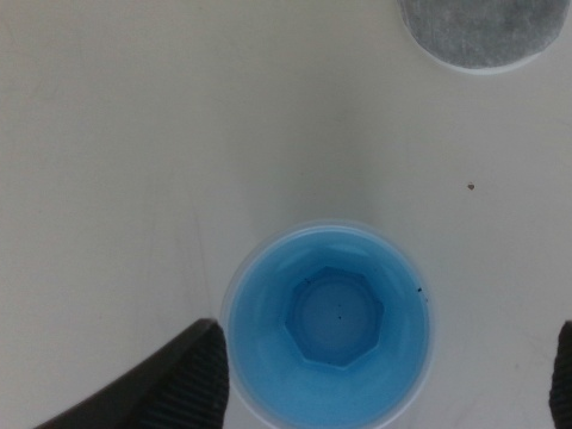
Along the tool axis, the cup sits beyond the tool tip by 11.3 centimeters.
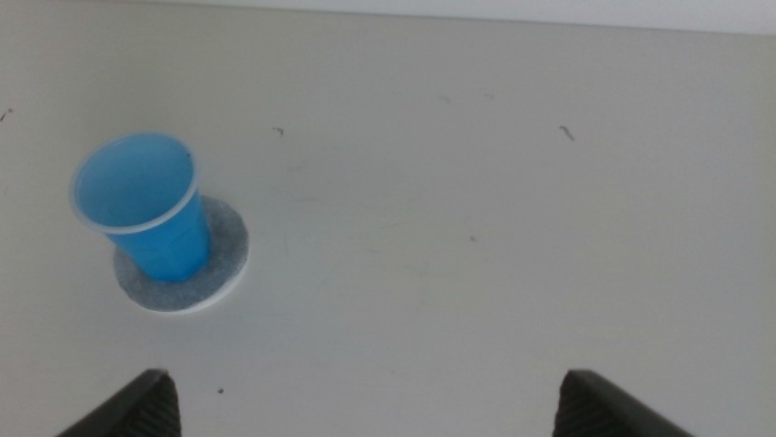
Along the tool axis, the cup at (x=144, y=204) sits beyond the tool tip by 25.0 centimeters.
